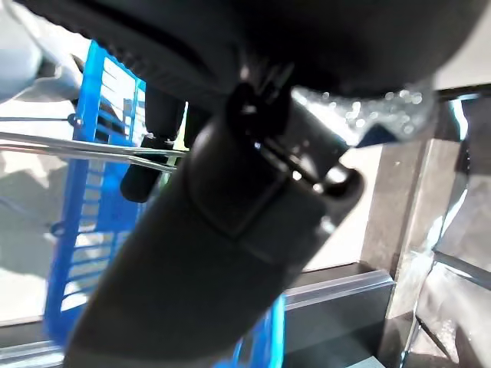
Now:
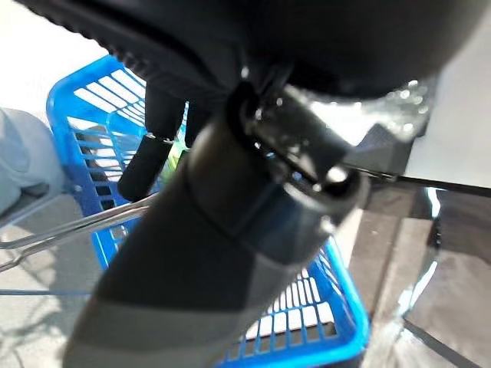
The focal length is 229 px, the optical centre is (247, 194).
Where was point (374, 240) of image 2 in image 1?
[397, 171]
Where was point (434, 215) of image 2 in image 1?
[462, 138]
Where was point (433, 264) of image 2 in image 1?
[463, 192]
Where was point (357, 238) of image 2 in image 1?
[379, 174]
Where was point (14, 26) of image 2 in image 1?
out of view
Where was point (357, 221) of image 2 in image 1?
[377, 156]
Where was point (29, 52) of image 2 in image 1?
out of view
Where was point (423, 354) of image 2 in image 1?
[457, 285]
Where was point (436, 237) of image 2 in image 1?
[466, 162]
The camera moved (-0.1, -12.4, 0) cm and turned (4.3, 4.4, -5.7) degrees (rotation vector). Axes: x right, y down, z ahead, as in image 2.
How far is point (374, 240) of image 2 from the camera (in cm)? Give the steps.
Same point in image 1: (397, 171)
Lens distortion: small
With the camera's turn undone = (397, 171) rotated by (-4.3, -4.4, 5.7) degrees = (373, 202)
Parallax in y = 202 - 240 = -38 px
Pixels from centre = 202 - 194 = 8 px
Depth = (focal length · move down - pixels from centre · move ahead) / parallax = (229 · (-12.4) - 8 · 0) / (-38) = (-2839.6 - 0) / (-38) = -2839.6 / (-38) = 74.7 cm
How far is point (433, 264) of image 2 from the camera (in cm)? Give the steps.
Same point in image 1: (463, 192)
Lens distortion: small
With the camera's turn undone = (463, 192) rotated by (-4.3, -4.4, 5.7) degrees = (431, 228)
Parallax in y = 228 - 264 = -36 px
Pixels from centre = 228 - 194 = 34 px
Depth = (focal length · move down - pixels from centre · move ahead) / parallax = (229 · (-12.4) - 34 · 0) / (-36) = (-2839.6 - 0) / (-36) = -2839.6 / (-36) = 78.9 cm
